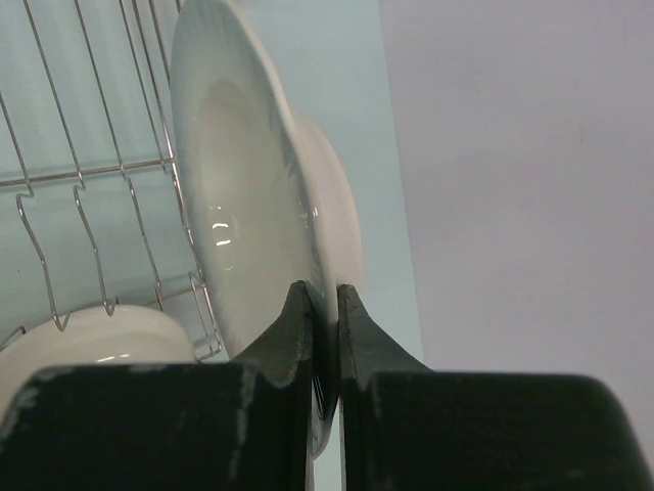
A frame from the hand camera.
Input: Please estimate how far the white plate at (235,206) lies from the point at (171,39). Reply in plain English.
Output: roughly 21.5 cm
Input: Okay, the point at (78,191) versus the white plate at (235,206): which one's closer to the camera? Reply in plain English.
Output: Looks like the white plate at (235,206).
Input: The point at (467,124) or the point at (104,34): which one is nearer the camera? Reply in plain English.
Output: The point at (104,34), by the look of it.
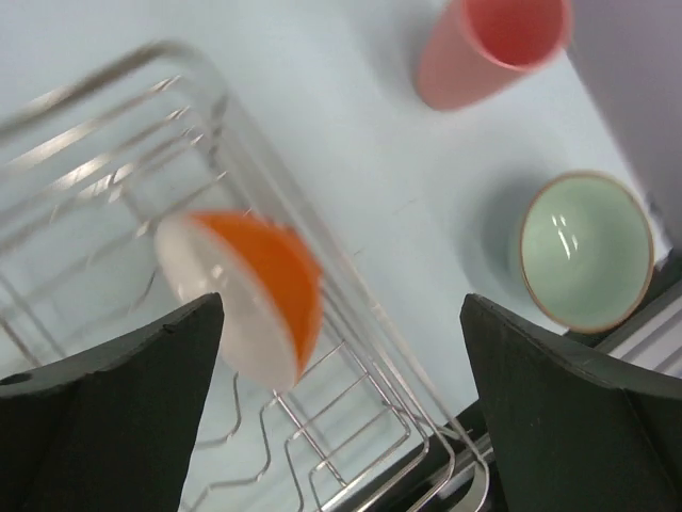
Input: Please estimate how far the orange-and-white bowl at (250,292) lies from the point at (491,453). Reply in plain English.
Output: roughly 27.9 cm
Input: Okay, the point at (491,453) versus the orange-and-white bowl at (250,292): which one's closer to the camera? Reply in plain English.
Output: Looks like the orange-and-white bowl at (250,292).
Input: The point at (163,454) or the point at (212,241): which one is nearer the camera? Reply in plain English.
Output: The point at (163,454), by the look of it.
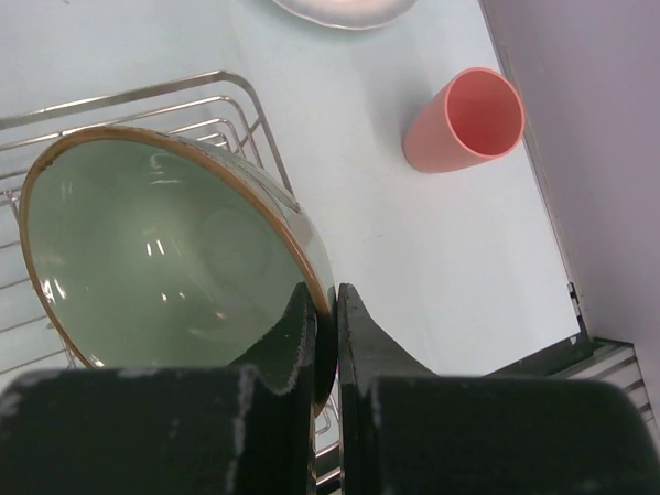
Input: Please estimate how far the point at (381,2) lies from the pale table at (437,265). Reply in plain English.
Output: roughly 26.9 cm
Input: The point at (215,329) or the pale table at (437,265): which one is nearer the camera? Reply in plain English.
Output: The point at (215,329), by the look of it.
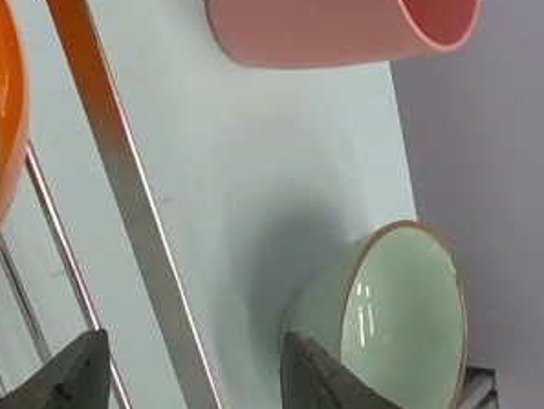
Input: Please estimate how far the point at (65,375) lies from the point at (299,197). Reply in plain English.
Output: roughly 29.0 cm
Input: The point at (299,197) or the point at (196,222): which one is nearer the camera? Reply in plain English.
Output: The point at (196,222), by the look of it.
